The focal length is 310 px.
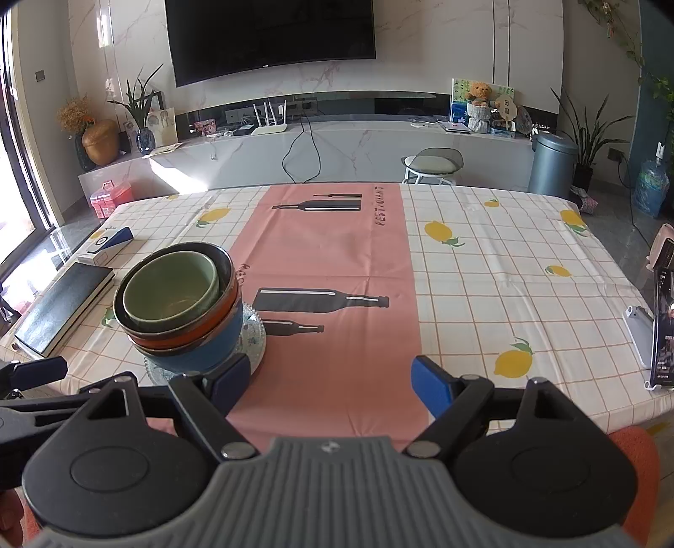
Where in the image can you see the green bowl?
[170, 291]

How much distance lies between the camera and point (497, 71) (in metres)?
1.337

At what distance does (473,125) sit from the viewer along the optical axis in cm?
148.2

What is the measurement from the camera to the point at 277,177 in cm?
172.9

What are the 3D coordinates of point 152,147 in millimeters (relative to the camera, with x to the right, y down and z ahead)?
(-1211, -924, 1747)

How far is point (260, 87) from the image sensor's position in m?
1.601

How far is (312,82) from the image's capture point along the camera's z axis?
1568 millimetres

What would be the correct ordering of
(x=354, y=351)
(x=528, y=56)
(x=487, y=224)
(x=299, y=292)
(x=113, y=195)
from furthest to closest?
(x=113, y=195)
(x=528, y=56)
(x=487, y=224)
(x=299, y=292)
(x=354, y=351)

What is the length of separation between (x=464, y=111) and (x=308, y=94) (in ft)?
3.016

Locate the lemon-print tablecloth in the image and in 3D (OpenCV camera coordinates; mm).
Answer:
[484,274], at (223, -15, 423)

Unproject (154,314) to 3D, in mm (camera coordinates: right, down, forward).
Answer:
(-176, 30, 279)

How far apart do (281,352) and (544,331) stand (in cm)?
32.6

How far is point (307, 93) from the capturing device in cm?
161.6

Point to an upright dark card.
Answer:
(663, 324)

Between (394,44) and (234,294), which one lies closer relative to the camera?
(234,294)

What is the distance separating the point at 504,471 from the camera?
0.046 meters

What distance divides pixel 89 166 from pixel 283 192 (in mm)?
2215

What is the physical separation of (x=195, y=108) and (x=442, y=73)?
5.110 ft

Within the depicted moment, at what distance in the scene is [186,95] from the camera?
5.385 feet

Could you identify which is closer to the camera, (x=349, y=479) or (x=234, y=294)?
(x=349, y=479)
